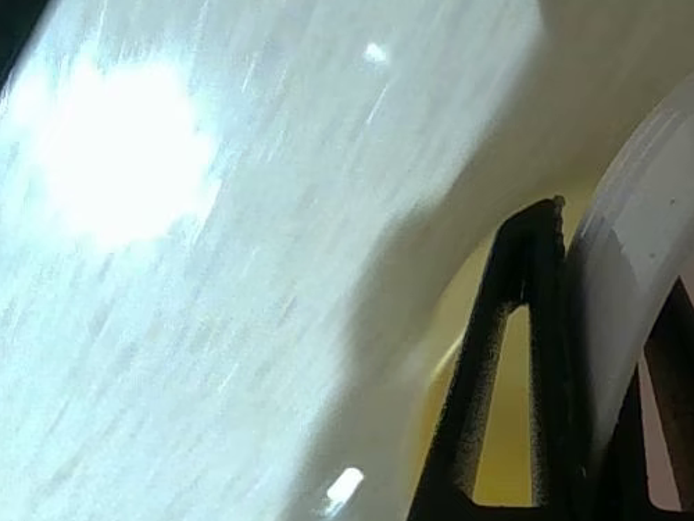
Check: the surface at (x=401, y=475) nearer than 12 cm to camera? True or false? false
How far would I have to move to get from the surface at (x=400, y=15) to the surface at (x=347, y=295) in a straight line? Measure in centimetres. From the surface at (x=400, y=15) to the surface at (x=347, y=295) it is 7.1 cm.
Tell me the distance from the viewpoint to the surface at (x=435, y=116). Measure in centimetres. The range from the camera to the surface at (x=435, y=116) is 21.3 cm.
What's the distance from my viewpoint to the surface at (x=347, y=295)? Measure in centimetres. The distance from the camera to the surface at (x=347, y=295) is 23.2 cm.
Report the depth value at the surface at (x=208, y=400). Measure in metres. In this image, the depth of the surface at (x=208, y=400) is roughly 0.242 m.
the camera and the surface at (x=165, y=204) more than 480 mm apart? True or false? false
